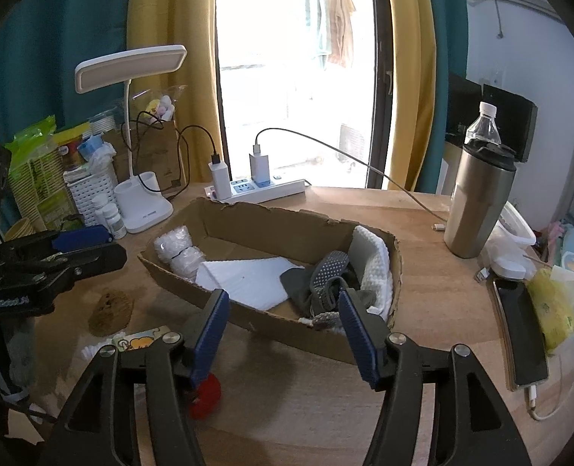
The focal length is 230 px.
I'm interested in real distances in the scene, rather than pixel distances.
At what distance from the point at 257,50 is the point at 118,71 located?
1589mm

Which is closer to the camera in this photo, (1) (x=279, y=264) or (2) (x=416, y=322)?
(2) (x=416, y=322)

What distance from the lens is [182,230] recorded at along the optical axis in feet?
0.853

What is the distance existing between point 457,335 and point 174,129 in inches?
22.26

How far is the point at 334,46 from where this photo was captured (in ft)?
3.755

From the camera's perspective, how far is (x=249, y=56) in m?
1.332

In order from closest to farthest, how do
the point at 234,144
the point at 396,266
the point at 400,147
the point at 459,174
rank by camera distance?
the point at 396,266
the point at 459,174
the point at 400,147
the point at 234,144

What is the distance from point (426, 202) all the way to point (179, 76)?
638 mm

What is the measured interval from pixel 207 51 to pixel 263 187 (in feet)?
1.200

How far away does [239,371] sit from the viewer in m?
0.184

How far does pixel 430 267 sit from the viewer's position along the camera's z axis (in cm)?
27.2

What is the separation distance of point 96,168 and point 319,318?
0.447 metres

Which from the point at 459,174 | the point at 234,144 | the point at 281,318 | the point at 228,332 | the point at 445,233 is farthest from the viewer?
the point at 234,144

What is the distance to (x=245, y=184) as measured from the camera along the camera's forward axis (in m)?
0.430

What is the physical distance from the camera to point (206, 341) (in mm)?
80

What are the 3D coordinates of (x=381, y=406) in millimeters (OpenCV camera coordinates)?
(82, 150, 147)

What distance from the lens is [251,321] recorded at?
0.624ft

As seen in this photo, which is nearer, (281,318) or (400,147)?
(281,318)

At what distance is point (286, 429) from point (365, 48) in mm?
1733

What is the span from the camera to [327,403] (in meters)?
0.157

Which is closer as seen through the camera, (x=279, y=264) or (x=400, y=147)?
(x=279, y=264)

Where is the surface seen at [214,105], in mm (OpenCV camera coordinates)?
(-177, -312, 487)

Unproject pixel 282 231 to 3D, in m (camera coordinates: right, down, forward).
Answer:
(-0.006, -0.002, 0.279)
